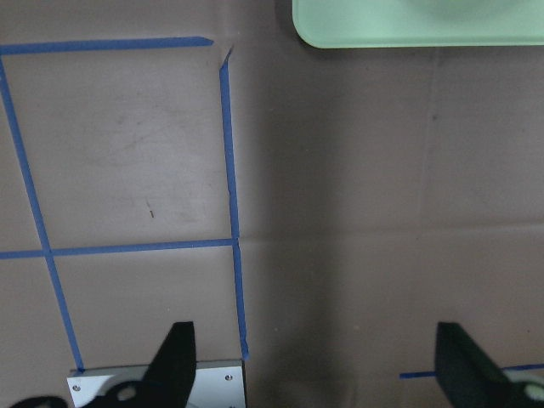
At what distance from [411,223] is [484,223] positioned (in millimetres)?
100

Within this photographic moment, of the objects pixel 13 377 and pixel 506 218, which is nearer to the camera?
pixel 506 218

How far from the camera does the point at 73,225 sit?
0.490 meters

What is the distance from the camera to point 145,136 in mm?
457

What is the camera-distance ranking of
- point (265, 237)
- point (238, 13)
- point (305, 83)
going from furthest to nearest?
point (265, 237), point (305, 83), point (238, 13)

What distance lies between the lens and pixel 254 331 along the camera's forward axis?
56.1 cm

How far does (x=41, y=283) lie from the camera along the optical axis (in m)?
0.515

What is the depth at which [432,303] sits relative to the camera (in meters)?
0.563

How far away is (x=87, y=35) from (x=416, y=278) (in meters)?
0.503

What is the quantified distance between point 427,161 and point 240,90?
0.809 ft

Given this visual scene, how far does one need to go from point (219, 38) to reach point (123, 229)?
25.9cm

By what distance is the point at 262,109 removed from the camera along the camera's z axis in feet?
1.495

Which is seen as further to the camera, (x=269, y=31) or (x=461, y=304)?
(x=461, y=304)

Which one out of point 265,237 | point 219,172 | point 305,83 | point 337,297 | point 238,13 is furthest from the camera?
point 337,297

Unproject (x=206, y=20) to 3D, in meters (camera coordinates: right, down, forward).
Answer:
(-0.075, -0.195, 0.421)

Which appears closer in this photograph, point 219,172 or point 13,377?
point 219,172

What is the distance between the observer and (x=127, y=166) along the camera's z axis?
468 mm

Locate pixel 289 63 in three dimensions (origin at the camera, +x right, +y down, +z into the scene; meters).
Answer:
(0.015, -0.157, 0.440)

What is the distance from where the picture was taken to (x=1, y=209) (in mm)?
477

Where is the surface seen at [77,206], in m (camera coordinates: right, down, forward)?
(-0.243, 0.004, 0.481)

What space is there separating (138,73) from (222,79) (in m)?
0.092

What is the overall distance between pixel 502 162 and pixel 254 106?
12.62 inches

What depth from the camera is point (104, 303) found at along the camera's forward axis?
1.744 feet
